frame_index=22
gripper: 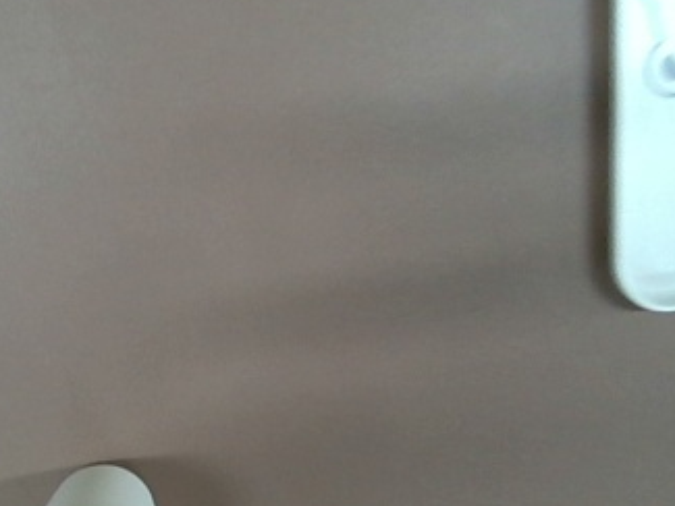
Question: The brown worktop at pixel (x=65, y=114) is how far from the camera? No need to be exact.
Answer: Its depth is about 40 cm.

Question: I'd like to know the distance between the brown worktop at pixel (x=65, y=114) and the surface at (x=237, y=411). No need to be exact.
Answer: About 19 cm, straight-line.

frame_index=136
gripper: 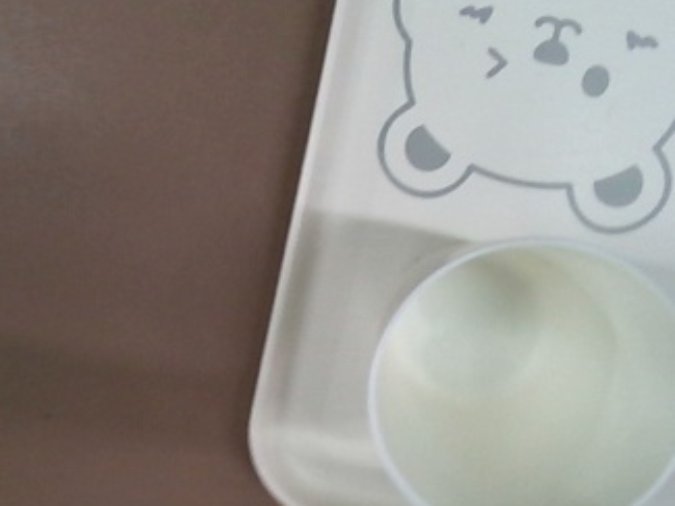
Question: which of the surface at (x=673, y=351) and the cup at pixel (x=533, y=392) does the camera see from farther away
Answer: The cup at pixel (x=533, y=392) is the more distant one.

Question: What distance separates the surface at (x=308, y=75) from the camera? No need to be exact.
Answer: Its depth is about 27 cm.

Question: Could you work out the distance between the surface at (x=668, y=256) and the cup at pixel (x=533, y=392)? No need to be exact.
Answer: Close to 6 cm.

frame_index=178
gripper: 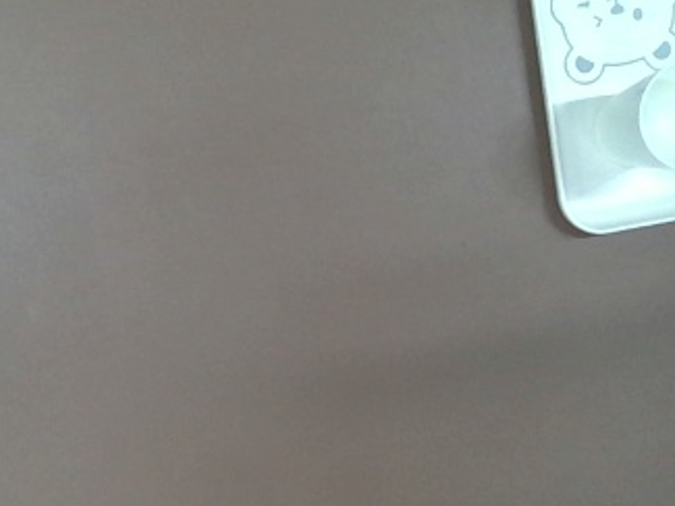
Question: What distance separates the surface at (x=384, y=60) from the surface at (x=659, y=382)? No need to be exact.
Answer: The distance is about 34 cm.

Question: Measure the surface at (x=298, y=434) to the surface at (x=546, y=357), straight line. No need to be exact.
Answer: My estimate is 21 cm.

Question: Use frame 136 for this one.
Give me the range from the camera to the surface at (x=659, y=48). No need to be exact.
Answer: Somewhere near 27 cm.

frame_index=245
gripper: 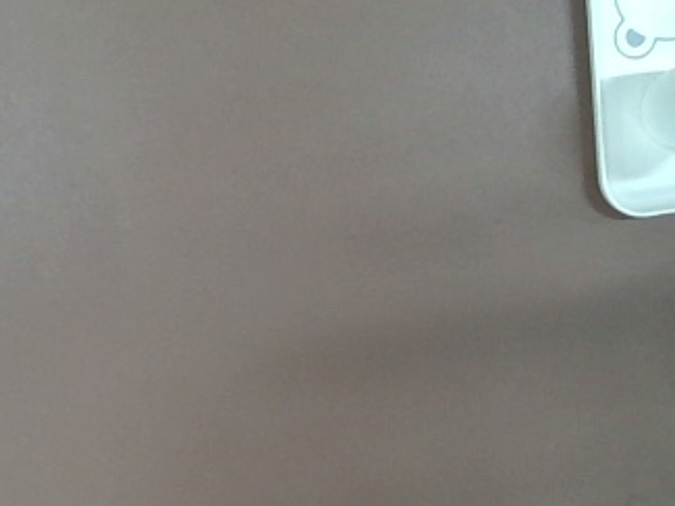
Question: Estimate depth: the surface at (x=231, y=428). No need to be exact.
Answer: 61 cm or so.

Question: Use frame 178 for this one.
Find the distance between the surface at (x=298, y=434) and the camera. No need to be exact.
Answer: Maybe 64 cm.

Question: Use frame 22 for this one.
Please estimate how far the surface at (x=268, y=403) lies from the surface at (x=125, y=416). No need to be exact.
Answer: Around 8 cm, point to point.

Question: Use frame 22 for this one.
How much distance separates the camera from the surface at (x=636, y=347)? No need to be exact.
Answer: I'd estimate 49 cm.

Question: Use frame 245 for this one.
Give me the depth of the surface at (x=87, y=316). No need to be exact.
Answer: That's 59 cm.

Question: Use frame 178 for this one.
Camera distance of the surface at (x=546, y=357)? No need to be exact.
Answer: The surface at (x=546, y=357) sits about 67 cm away.

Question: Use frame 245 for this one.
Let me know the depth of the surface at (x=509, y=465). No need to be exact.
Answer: About 66 cm.

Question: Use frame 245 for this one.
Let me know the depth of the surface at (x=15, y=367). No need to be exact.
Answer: Close to 58 cm.

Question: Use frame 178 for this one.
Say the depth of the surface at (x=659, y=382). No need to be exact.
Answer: Close to 69 cm.

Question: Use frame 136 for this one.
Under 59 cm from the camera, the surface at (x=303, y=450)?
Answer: Yes

